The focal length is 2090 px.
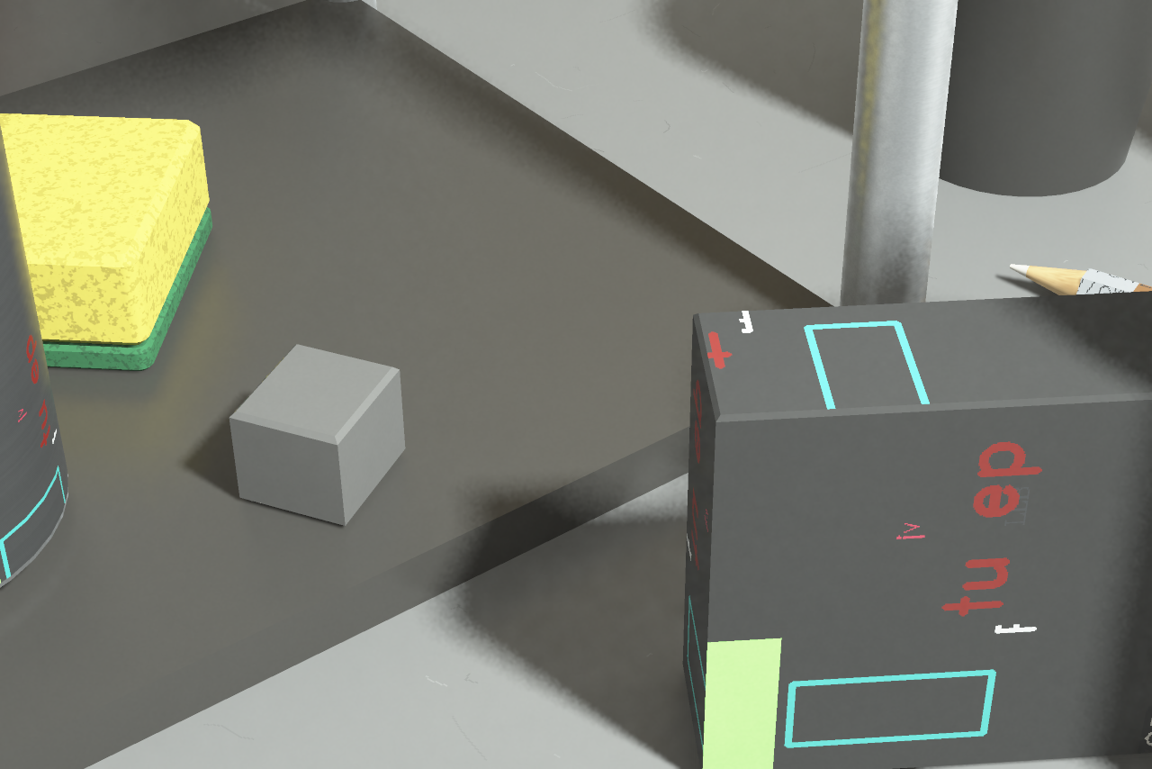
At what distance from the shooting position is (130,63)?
556 mm

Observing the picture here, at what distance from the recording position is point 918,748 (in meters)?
0.360

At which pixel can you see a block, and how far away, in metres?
(319, 434), 0.388 metres

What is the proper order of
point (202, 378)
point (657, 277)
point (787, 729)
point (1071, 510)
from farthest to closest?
point (657, 277), point (202, 378), point (787, 729), point (1071, 510)

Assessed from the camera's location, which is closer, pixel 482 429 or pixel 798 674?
pixel 798 674

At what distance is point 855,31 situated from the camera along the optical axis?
594mm

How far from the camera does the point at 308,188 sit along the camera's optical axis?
0.502 metres

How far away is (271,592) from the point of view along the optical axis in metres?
0.384

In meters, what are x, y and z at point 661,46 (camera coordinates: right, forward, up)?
(0.024, 0.588, 0.095)

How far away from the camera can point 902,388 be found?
320mm

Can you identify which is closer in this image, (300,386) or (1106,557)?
(1106,557)

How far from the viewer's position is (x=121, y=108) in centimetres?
53.6

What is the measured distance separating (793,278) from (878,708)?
158mm

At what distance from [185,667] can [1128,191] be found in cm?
27.5

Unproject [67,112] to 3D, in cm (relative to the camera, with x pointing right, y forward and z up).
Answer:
(-13.0, 53.4, 7.0)

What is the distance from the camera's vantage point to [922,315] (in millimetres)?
337

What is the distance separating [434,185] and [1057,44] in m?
0.151

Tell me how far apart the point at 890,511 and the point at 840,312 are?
1.32 inches
